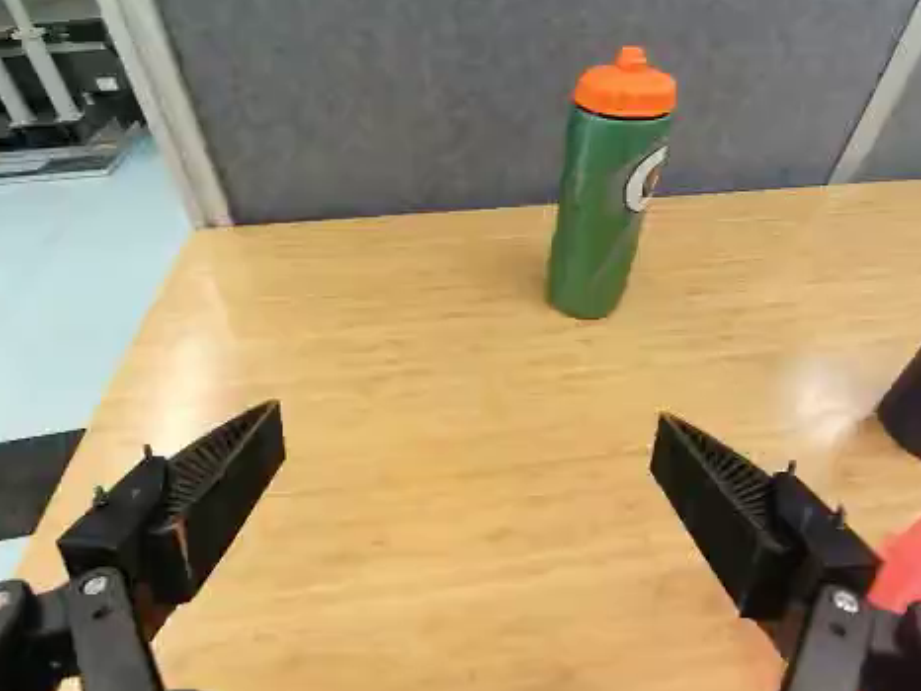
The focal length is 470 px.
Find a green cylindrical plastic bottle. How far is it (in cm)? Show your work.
Pixel: (599, 214)
Edge pixels: (584, 317), (634, 46)
Size in pixels = sqrt((634 - 584)**2 + (317 - 46)**2) = 276 px
Actual size ~ 21.9 cm
Distance = focal length * actual size / size in pixels = 470 * 21.9 / 276 = 37.3 cm
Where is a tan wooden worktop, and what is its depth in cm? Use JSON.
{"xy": [429, 530], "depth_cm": 29.6}
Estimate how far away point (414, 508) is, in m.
0.31
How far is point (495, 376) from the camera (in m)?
0.39
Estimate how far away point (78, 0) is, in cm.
209.3
